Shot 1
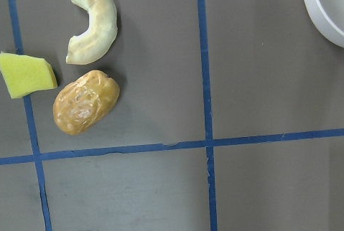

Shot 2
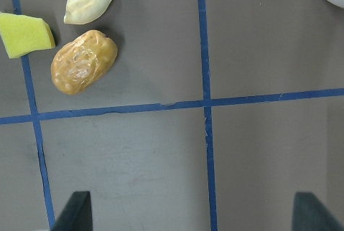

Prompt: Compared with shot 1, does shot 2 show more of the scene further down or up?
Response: Down.

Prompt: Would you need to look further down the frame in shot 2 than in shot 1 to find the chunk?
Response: No.

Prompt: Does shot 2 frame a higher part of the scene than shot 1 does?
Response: No.

